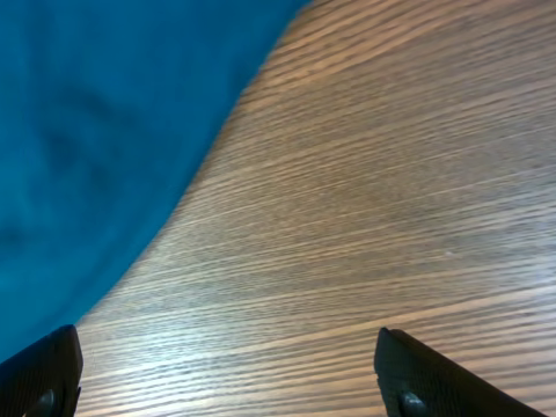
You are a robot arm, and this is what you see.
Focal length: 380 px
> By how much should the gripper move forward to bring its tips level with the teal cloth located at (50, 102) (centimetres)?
12.7cm
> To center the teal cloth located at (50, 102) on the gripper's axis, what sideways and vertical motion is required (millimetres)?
98mm left, then 40mm up
